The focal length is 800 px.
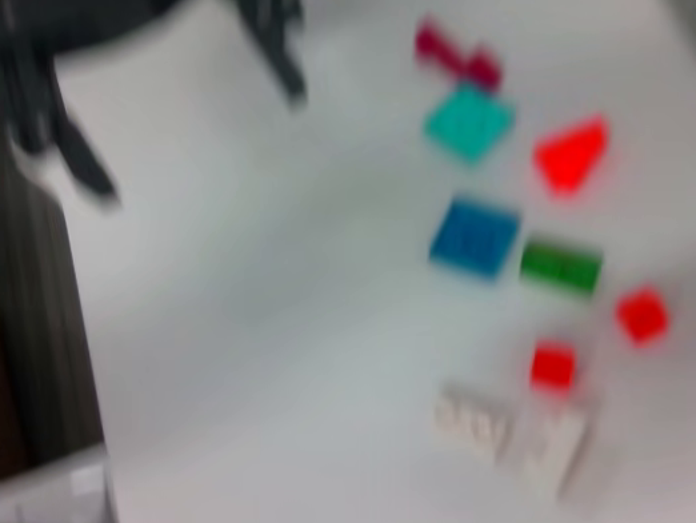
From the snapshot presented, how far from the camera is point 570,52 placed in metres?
0.38

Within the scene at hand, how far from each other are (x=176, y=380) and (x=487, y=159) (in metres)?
0.17

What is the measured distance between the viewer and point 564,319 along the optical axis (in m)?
0.33

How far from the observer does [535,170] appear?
36.3 cm

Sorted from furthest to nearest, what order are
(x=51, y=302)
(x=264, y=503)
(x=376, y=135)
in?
(x=51, y=302) → (x=376, y=135) → (x=264, y=503)

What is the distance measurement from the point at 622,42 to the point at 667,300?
129 mm

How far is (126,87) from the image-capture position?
1.443 ft

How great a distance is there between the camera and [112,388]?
1.222 ft

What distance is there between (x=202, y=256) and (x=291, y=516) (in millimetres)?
128

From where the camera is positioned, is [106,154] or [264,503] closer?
[264,503]

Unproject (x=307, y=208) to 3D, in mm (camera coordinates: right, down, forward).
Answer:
(-19, -25, 383)

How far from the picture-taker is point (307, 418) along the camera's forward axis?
34.3cm

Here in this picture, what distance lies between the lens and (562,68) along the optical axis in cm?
38.0

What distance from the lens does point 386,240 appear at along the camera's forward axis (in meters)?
0.37

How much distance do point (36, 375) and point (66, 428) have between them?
0.344 feet

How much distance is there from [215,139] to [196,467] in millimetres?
163

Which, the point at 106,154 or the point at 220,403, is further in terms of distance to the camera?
the point at 106,154

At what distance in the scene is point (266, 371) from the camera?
0.36 m

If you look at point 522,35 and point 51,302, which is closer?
point 522,35

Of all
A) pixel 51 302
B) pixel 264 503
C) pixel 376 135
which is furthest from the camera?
pixel 51 302

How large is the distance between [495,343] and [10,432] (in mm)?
1040

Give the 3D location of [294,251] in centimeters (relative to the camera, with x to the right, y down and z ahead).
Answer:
(-2.5, -0.5, 37.6)

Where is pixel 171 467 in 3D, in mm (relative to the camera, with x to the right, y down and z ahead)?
(-75, 88, 349)
